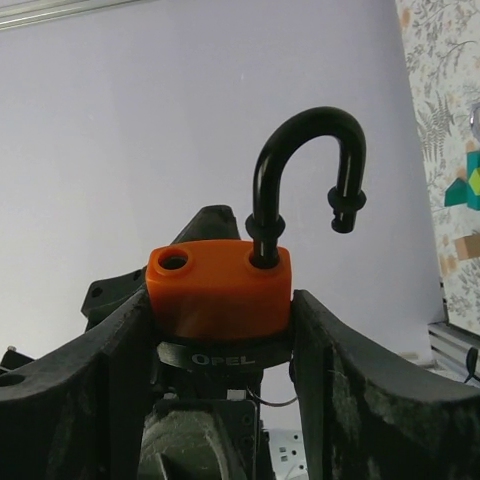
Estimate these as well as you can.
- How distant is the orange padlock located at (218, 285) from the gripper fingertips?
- My estimate: 25 mm.
